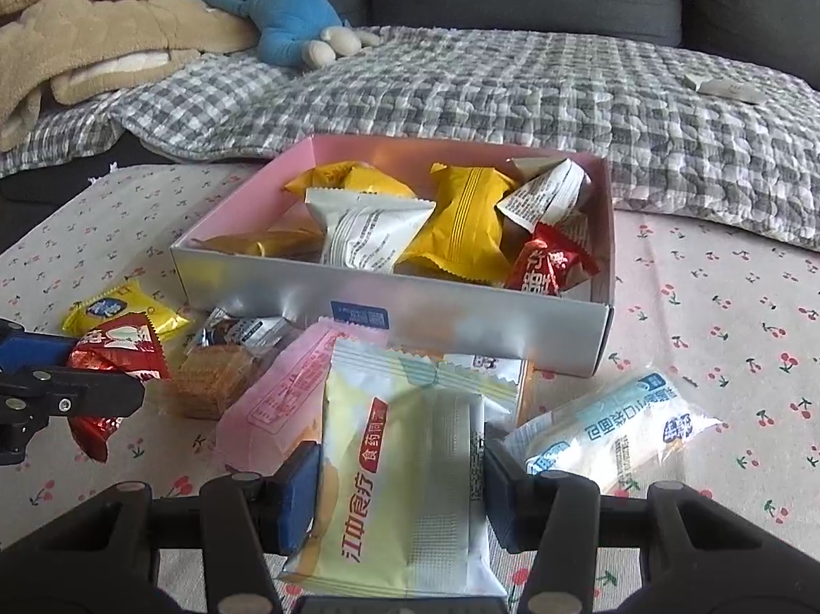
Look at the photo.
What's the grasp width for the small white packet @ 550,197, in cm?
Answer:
3.2
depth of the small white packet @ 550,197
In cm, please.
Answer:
31.9
